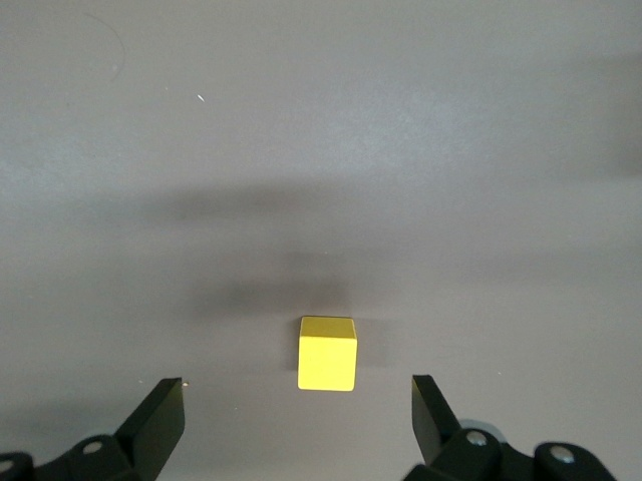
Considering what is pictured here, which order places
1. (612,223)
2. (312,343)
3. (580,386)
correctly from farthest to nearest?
1. (580,386)
2. (612,223)
3. (312,343)

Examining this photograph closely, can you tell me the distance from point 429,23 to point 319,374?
306 millimetres

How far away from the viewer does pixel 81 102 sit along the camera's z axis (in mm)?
334

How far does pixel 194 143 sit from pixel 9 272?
219 mm

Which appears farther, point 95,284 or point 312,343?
point 95,284

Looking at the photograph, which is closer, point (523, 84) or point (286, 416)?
point (523, 84)

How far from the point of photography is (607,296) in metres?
0.357

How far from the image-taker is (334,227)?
1.151ft

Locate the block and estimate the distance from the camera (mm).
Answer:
(328, 353), 324 mm

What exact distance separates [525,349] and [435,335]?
0.286 ft

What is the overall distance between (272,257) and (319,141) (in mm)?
112

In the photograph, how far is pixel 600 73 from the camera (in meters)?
0.321

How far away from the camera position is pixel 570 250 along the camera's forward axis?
350 mm

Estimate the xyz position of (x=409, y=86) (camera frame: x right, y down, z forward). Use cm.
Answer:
(7.3, -13.1, 32.6)

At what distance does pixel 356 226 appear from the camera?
35.0cm

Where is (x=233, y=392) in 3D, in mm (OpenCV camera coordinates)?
(-90, 149, 384)

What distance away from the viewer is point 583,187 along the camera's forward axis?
33.9 cm

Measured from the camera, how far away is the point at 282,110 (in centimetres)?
33.2
